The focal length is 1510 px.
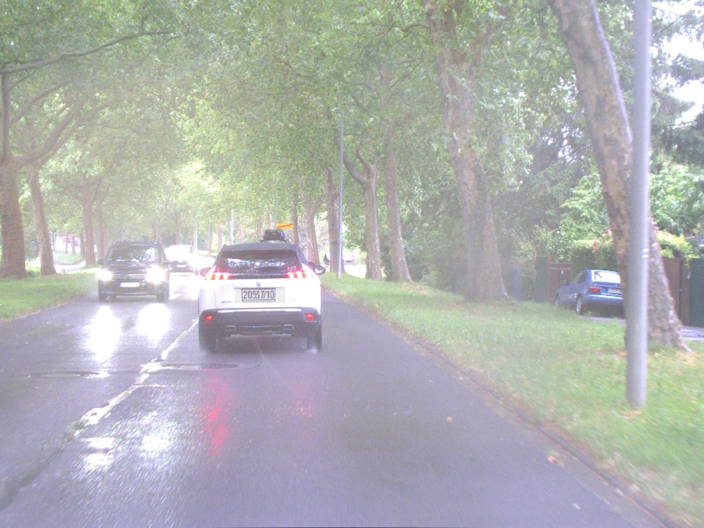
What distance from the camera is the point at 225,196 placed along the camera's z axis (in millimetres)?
20568

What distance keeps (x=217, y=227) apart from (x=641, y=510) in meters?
12.6

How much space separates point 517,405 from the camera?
46.6 feet

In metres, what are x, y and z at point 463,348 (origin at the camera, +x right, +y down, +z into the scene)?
(1.49, 1.12, 20.10)

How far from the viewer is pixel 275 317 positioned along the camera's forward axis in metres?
20.5

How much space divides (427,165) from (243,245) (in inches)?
1521

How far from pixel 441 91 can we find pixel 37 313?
13.8 m

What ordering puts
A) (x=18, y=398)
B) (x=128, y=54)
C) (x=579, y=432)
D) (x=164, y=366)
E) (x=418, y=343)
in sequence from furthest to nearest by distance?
(x=128, y=54) → (x=418, y=343) → (x=164, y=366) → (x=18, y=398) → (x=579, y=432)

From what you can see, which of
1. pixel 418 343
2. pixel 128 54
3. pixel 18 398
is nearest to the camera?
pixel 18 398

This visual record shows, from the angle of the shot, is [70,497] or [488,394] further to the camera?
[488,394]

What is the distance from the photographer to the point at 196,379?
17.0 metres

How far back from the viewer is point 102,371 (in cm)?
1829

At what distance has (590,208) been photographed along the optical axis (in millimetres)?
60186

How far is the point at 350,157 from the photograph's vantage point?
68919 millimetres

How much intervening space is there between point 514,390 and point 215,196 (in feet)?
22.3

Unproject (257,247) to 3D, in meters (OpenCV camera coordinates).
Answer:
(-1.30, -0.23, 20.72)

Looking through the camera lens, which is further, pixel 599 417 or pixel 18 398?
pixel 18 398

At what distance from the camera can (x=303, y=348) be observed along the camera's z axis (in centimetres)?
2066

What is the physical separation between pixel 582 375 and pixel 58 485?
24.8 feet

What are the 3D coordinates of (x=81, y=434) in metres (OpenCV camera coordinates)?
(-2.21, 1.38, 12.24)

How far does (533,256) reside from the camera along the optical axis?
198 feet

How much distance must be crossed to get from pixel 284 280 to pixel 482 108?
14.5 metres

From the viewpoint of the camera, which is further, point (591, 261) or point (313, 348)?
point (591, 261)
